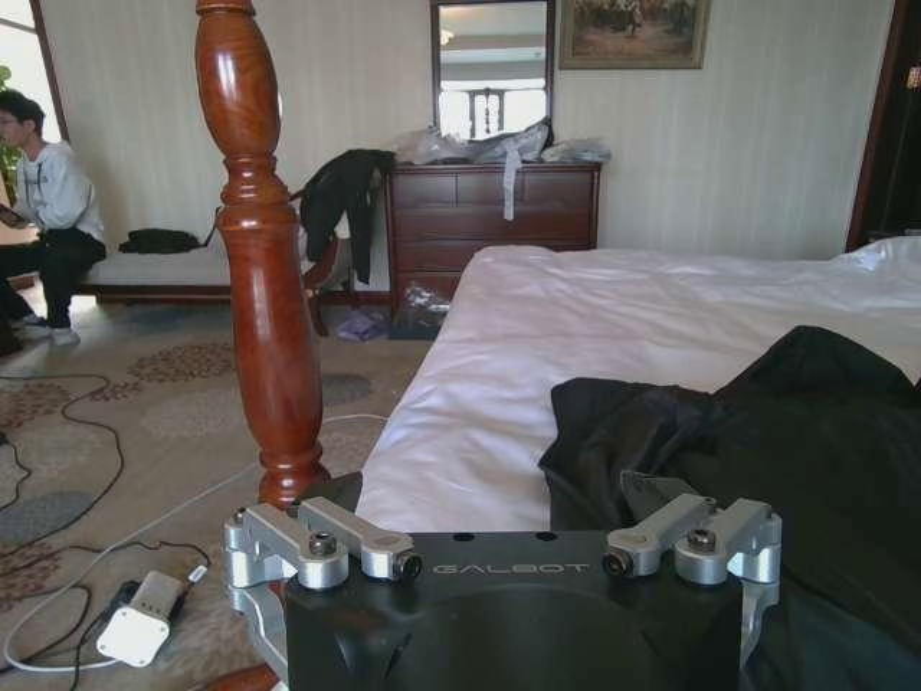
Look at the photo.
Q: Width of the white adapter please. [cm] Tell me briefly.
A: Probably around 9.7 cm.
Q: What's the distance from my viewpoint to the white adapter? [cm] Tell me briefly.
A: Depth: 103.4 cm.
